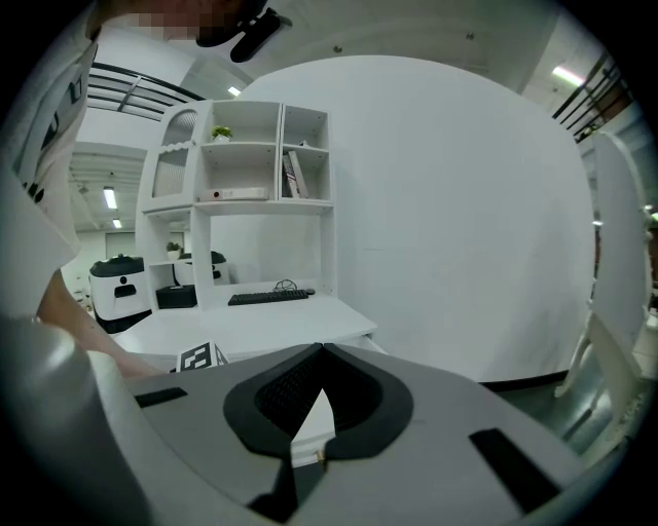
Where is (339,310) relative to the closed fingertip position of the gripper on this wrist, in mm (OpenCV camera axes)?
(67, 139, 577)

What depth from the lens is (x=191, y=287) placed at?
626 mm

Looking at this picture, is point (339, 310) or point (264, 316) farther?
point (339, 310)

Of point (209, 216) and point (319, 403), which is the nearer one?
point (319, 403)

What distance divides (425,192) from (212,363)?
1080mm

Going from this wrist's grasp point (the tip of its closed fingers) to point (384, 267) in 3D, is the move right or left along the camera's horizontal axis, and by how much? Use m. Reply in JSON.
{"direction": "right", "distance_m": 0.357}

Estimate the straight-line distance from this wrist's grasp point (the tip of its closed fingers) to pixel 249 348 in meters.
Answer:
0.391

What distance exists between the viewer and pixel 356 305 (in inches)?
40.19

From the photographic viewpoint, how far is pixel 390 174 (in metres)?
0.816

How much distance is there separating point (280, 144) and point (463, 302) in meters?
1.292

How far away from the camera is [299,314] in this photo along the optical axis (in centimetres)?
63.6

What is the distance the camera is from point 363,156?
86.6 cm

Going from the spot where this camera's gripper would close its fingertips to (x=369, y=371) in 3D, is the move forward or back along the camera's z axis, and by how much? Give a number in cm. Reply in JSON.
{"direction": "back", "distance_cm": 3.7}

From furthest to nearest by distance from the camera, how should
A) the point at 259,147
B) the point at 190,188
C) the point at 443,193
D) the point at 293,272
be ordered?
the point at 293,272 > the point at 443,193 > the point at 259,147 > the point at 190,188

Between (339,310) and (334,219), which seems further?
(334,219)

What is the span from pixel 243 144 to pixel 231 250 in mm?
1161

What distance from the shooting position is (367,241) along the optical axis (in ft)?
3.084

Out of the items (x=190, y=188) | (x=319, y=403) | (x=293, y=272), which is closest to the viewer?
(x=319, y=403)

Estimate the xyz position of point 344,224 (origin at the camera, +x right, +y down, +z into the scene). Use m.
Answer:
(0.121, -0.288, 0.990)

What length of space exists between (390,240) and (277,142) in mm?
811

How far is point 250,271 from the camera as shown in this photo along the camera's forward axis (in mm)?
1383

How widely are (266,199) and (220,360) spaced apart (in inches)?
25.46

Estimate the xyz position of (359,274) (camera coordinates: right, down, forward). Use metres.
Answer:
(0.212, 0.042, 0.988)

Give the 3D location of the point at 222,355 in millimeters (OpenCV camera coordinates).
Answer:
(-177, 150, 215)

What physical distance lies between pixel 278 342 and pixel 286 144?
864 millimetres

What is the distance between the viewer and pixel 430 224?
2.488 ft

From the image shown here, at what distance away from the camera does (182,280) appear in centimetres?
101.1
